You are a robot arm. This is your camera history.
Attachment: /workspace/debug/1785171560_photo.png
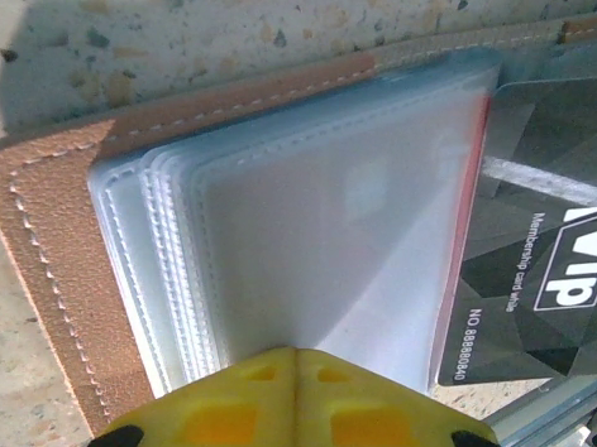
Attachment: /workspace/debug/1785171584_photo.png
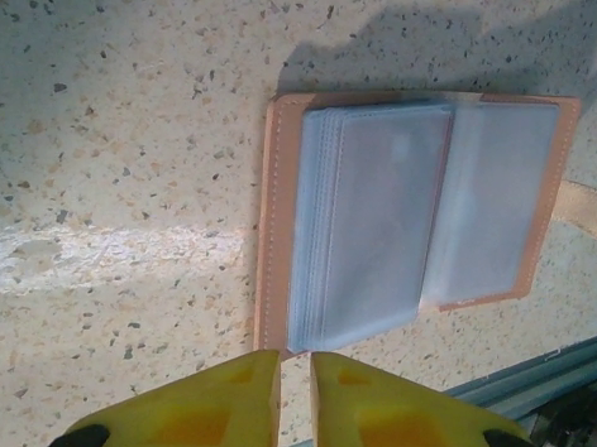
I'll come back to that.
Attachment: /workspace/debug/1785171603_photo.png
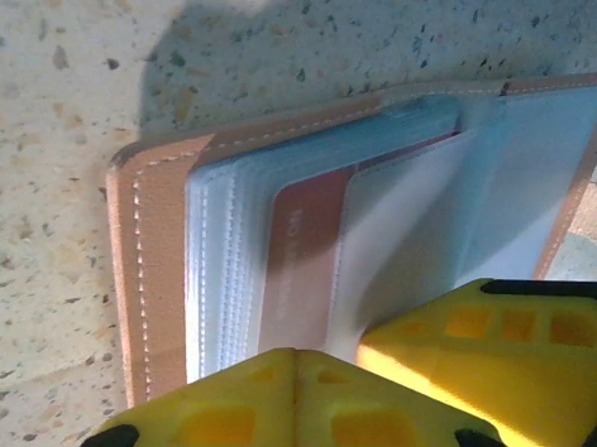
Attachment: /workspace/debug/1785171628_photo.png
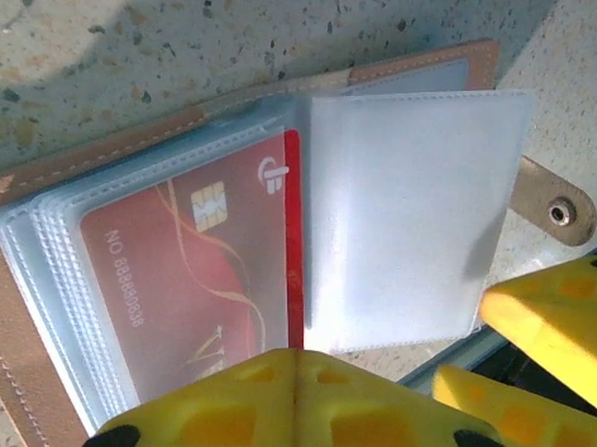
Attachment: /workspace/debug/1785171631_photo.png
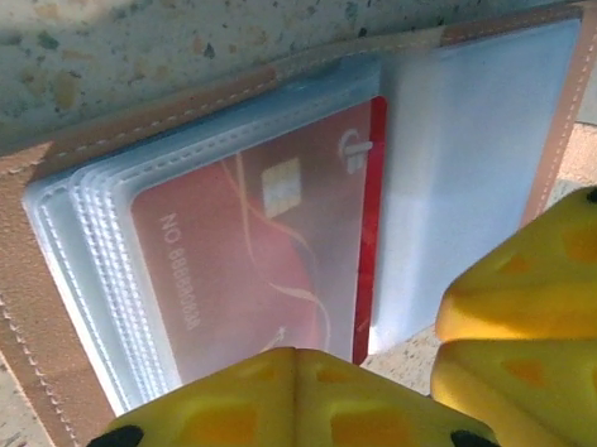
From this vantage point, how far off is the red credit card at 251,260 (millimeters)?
That's 95 millimetres.

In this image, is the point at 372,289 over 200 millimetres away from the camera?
No.

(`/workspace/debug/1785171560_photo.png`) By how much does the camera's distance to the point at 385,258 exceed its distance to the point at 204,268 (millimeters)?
22 millimetres farther.

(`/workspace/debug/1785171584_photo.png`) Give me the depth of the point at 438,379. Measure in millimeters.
About 291 millimetres from the camera.

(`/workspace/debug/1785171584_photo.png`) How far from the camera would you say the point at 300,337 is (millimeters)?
Maybe 194 millimetres.

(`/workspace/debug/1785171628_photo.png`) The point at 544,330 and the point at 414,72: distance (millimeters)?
roughly 89 millimetres

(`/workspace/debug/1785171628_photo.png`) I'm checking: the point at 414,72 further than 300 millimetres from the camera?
No.

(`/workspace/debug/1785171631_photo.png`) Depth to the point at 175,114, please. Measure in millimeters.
80 millimetres, roughly.

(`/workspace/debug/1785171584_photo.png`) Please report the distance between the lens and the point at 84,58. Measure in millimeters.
About 121 millimetres from the camera.

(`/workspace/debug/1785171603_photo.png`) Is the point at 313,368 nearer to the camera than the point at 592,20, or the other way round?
Looks like the point at 313,368.

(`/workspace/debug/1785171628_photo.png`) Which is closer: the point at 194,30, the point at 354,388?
The closer one is the point at 354,388.

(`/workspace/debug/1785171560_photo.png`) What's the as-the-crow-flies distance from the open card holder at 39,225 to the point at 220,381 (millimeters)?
It comes to 35 millimetres.

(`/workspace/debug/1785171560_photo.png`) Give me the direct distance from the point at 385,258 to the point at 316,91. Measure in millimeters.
The distance is about 35 millimetres.

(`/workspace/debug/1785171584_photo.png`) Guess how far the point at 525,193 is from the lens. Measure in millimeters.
The camera is 231 millimetres from the point at 525,193.

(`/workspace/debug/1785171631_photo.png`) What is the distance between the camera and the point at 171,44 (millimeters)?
Somewhere near 77 millimetres.

